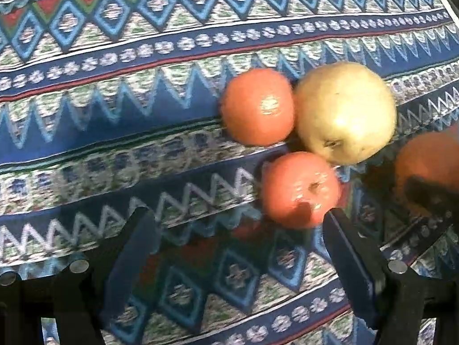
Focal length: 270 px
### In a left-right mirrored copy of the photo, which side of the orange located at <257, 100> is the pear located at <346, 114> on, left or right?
Left.

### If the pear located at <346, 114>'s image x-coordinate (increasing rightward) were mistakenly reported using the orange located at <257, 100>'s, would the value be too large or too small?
Too small.

